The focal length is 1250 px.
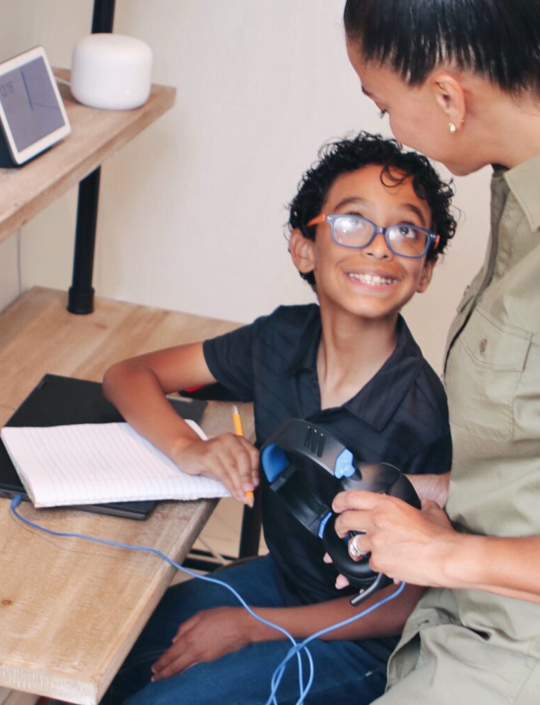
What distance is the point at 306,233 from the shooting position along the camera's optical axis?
1.86 metres

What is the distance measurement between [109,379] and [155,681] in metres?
0.47

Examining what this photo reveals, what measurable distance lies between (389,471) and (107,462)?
45cm

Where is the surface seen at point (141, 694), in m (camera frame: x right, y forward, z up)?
(-0.18, 1.73, -0.47)

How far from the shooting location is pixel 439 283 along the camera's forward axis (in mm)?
2595

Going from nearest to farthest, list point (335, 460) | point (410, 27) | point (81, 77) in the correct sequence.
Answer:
point (410, 27) → point (335, 460) → point (81, 77)

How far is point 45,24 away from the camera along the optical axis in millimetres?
2351

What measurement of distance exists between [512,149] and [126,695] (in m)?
1.01

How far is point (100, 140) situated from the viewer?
1926 millimetres

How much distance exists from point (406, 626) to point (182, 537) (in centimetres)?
32

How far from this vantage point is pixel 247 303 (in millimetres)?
2752

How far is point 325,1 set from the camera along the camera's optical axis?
2.46 metres

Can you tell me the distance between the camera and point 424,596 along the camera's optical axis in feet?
5.20

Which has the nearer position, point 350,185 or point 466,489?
point 466,489

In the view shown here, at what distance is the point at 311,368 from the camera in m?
1.87

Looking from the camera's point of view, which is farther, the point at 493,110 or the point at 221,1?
the point at 221,1

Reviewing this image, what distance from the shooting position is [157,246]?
2.76 m

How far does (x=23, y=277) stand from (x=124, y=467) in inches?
31.0

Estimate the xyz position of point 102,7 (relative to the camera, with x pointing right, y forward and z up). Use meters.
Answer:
(-0.30, 2.21, 0.62)

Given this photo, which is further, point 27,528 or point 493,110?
point 27,528

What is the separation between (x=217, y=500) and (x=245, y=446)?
3.6 inches

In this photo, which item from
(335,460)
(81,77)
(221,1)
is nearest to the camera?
(335,460)

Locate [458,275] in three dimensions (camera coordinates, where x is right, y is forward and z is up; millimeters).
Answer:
(385, 2579, 159)
